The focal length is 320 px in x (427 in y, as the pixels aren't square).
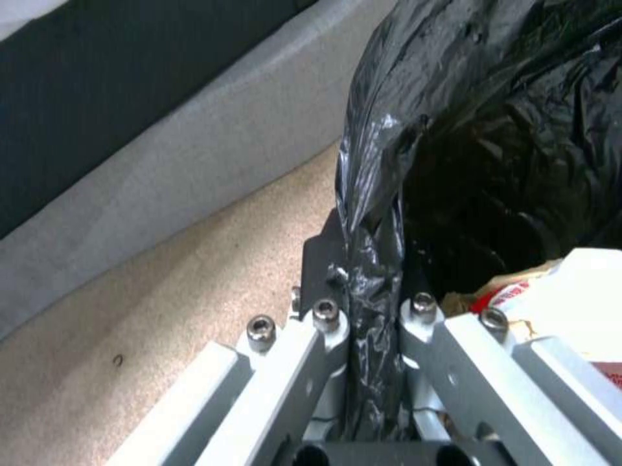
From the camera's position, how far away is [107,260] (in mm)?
527

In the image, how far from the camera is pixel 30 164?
1.136ft

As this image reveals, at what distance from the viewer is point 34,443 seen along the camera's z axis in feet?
1.44

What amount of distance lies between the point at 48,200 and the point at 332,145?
16.76 inches

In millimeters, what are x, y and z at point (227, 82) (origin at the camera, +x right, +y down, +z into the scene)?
(-111, -157, 426)

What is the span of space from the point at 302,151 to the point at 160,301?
11.92 inches

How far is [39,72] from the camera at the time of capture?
0.31 metres

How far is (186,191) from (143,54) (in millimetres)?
183

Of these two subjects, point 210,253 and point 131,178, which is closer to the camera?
point 131,178

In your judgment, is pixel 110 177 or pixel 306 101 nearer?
pixel 110 177

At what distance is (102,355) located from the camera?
481 mm

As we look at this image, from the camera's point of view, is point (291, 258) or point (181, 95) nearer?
point (181, 95)

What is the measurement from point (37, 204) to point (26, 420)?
258 mm

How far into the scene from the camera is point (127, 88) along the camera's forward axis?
0.36 m

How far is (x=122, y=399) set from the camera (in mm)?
446

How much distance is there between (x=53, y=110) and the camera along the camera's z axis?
33.1cm

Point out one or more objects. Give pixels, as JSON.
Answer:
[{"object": "black bag", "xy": [493, 129]}]

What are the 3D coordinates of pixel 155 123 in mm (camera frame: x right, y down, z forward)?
(-202, -111, 411)
